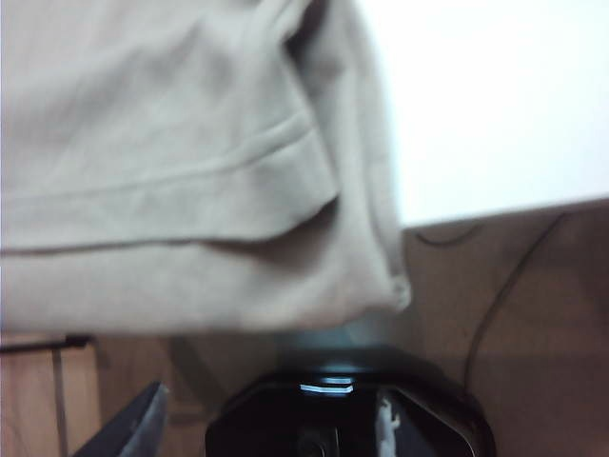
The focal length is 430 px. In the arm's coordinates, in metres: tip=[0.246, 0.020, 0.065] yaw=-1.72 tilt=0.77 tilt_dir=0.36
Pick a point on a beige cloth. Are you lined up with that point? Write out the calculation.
Beige cloth: pixel (195, 154)
Going straight down, the gripper lands at: (490, 290)
Offset right in the image ≈ -0.043 m
Offset up in the image ≈ 0.063 m
Image right, in the arm's axes = (cos(yaw), sin(yaw)) = (cos(-1.72), sin(-1.72)) = (-0.149, -0.989)
Image up, in the arm's axes = (-sin(yaw), cos(yaw)) = (0.989, -0.149)
Move = offset right × image right + offset up × image up = -0.043 × (-0.149, -0.989) + 0.063 × (0.989, -0.149) = (0.069, 0.033) m
Target = tip + move = (0.246, 0.020) + (0.069, 0.033) = (0.315, 0.053) m
Length of the move = √(0.069² + 0.033²) = 0.076 m
Lined up (within 0.02 m)? 0.076 ≥ 0.02, so no
